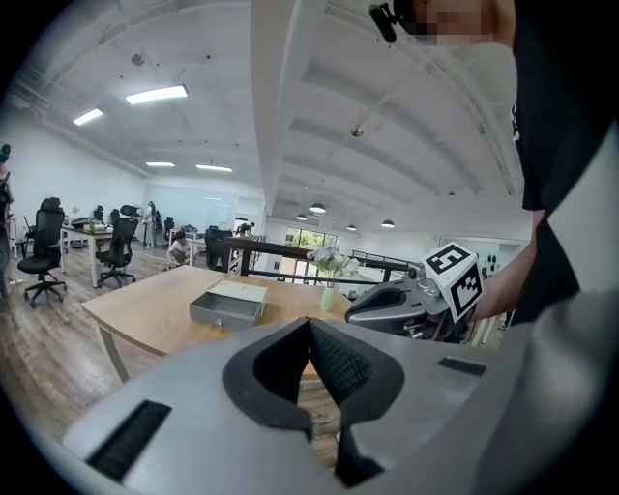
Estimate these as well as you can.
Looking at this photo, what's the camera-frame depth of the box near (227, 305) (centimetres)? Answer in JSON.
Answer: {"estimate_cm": 53.7}
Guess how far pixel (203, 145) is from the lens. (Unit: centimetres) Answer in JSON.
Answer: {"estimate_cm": 340.9}
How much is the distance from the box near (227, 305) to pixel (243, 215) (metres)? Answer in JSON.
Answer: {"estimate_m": 5.214}
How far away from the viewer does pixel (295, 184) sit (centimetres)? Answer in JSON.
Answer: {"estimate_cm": 509.8}
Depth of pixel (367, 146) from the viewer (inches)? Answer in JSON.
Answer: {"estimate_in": 116.1}
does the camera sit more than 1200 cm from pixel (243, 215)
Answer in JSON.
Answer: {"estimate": false}
